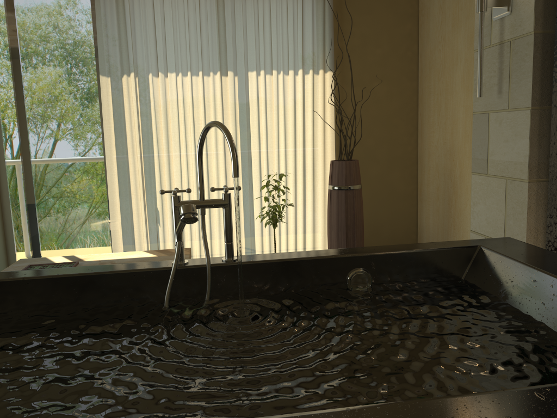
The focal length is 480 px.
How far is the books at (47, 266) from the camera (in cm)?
291.1
